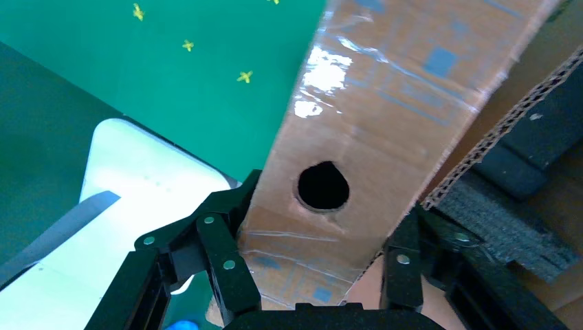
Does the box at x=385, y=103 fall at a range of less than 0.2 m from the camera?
Yes.
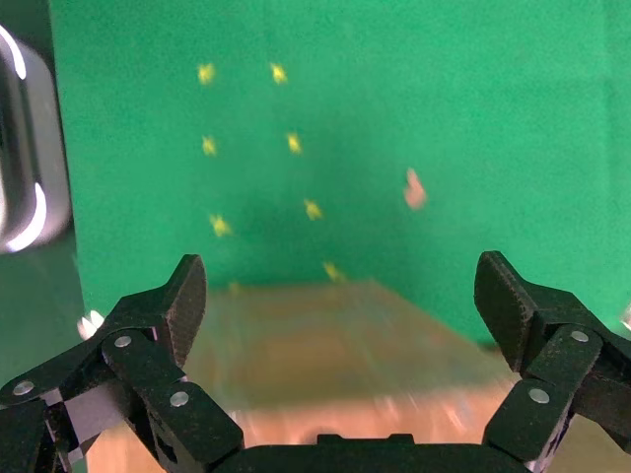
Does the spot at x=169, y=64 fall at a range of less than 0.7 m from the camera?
Yes.
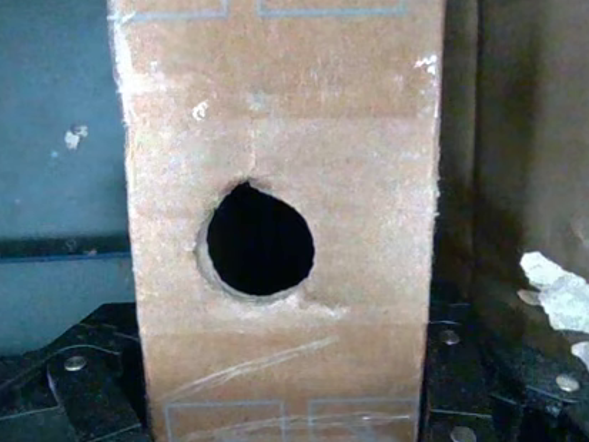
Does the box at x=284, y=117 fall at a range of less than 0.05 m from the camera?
No.
